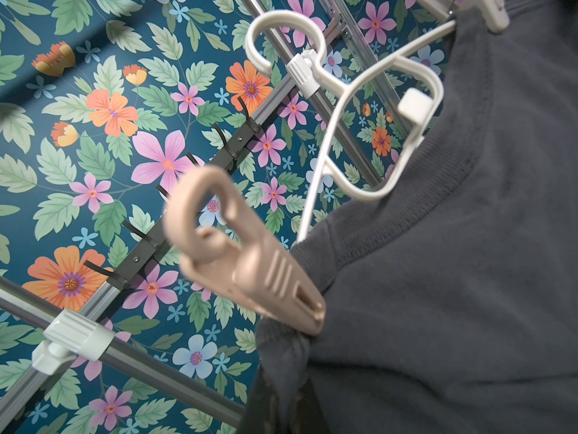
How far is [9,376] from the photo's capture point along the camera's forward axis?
36.9 centimetres

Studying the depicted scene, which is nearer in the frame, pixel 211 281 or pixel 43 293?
pixel 211 281

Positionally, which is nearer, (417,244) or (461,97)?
(417,244)

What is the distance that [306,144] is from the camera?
640 millimetres

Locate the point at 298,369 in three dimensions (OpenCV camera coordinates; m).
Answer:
(0.003, 0.045, 0.076)

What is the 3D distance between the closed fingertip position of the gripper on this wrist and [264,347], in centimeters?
1.3

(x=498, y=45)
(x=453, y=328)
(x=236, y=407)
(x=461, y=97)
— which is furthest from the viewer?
(x=236, y=407)

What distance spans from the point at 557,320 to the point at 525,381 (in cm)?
2.5

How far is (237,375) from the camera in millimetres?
534

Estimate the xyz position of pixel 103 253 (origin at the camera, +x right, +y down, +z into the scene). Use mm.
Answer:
(-333, 61, 431)

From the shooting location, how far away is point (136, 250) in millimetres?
426

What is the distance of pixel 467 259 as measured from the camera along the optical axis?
0.094m

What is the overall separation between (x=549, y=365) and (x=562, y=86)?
0.490 feet

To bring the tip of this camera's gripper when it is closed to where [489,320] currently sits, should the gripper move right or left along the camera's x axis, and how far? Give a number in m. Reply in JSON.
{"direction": "right", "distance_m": 0.074}

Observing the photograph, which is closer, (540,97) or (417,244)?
(417,244)

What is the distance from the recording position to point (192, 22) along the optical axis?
49.2cm

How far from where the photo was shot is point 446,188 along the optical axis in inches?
4.04

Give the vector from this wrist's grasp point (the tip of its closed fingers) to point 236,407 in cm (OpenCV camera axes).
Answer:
(-6.4, 17.0, 20.3)

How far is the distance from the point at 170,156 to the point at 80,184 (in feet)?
0.505

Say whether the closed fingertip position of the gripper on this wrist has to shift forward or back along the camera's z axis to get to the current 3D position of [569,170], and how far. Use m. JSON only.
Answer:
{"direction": "forward", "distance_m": 0.024}

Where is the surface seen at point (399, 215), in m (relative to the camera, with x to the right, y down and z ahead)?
(0.046, 0.000, 0.102)

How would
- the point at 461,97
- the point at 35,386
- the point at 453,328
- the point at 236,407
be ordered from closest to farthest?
the point at 453,328 < the point at 461,97 < the point at 236,407 < the point at 35,386

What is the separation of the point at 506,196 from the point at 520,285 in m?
0.035

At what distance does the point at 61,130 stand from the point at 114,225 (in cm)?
16.9

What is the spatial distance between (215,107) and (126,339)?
0.461m

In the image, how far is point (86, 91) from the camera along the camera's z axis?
41.9 centimetres

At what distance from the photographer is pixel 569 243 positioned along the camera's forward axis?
0.102 metres
